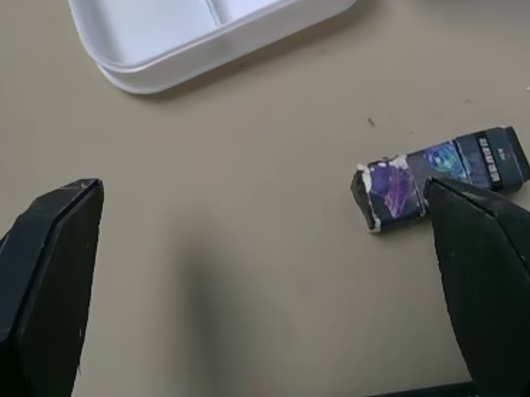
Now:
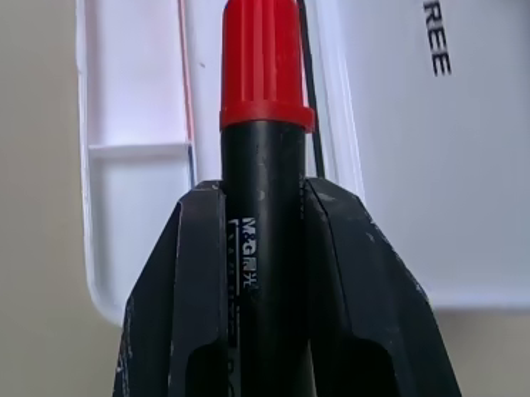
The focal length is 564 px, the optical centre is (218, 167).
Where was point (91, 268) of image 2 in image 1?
[92, 43]
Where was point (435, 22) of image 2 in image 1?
out of view
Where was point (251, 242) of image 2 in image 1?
out of view
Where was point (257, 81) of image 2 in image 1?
out of view
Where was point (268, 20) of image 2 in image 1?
out of view
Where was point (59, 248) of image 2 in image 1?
[57, 42]
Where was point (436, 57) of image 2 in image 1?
out of view
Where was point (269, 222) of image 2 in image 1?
out of view
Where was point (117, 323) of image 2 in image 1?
[132, 85]
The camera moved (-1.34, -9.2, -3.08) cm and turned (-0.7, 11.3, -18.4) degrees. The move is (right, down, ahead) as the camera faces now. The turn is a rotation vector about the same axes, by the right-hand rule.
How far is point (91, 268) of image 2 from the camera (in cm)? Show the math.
In image 1: (92, 43)
Lens distortion: small
With the camera's turn undone = (92, 43) rotated by (0.7, -11.3, 18.4) degrees = (21, -26)
Disparity in y = -26 - 268 = -294 px
Pixels from centre = -26 - 167 = -193 px
Depth = (focal length · move down - pixels from centre · move ahead) / disparity = (564 · (-9.2) - (-193) · (-3.08)) / (-294) = (-5188.8 - 594.44) / (-294) = -5783.24 / (-294) = 19.7 cm
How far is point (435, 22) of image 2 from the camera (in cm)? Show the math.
In image 1: out of view, so can't triangulate
Depth ≈ 17.2 cm
